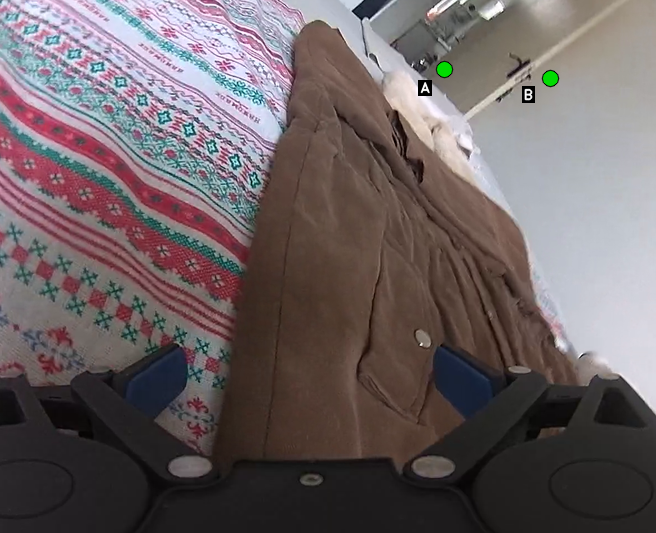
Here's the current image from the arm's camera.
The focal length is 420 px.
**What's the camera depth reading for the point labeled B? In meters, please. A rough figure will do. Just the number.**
1.9

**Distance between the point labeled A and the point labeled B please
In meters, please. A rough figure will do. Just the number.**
0.9

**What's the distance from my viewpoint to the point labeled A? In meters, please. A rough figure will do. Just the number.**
2.7

